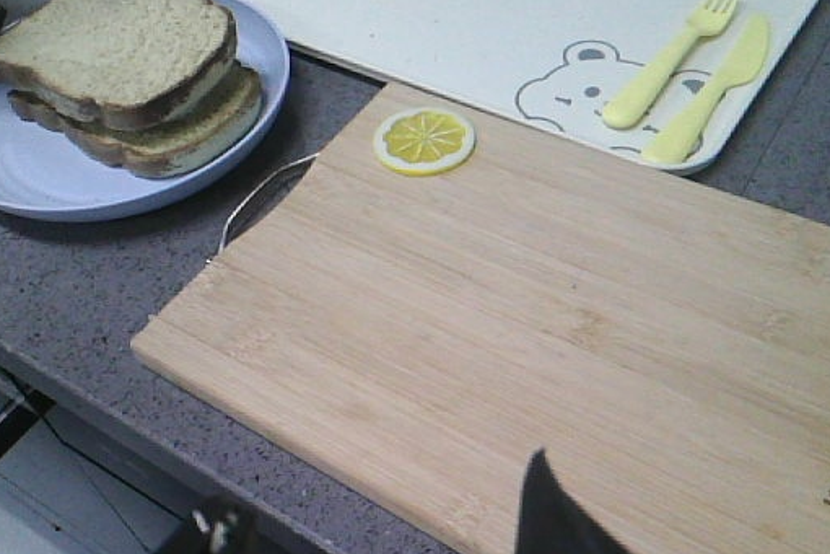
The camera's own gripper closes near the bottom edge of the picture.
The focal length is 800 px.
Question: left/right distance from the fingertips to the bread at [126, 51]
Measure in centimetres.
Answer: left: 14.7

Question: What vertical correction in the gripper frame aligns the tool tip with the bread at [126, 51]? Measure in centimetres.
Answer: up: 5.8

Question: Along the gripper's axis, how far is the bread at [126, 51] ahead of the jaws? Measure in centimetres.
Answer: 40.6

